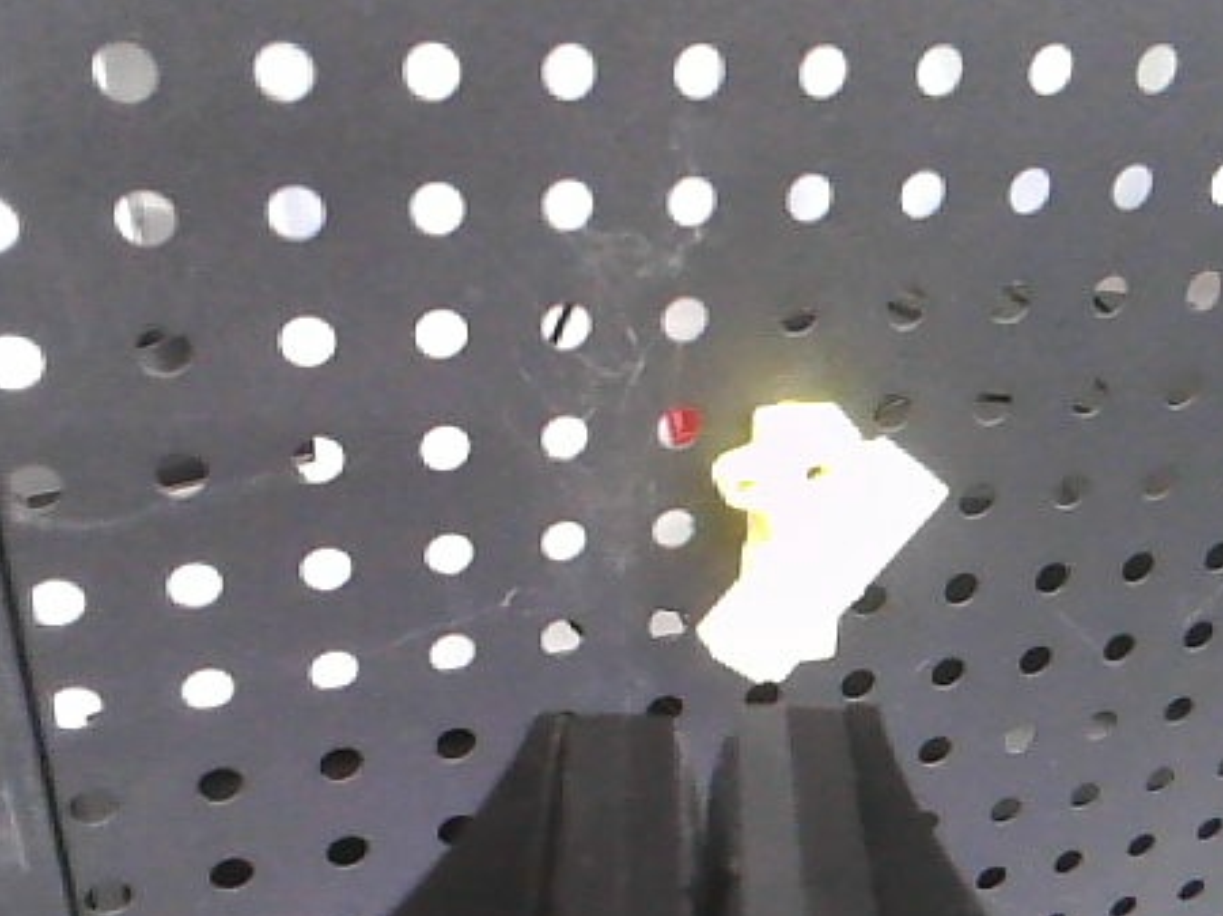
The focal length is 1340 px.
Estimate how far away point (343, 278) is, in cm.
16.3
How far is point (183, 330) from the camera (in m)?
0.160
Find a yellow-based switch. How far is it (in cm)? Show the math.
Location: (832, 498)
Edges: (709, 649), (860, 437)
Apparent span = √((860 − 709)² + (649 − 437)²) = 260 px
Actual span ≈ 3.6 cm
Depth = focal length × actual span ÷ apparent span = 1340 × 3.6 ÷ 260 = 18.6 cm
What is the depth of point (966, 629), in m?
0.216
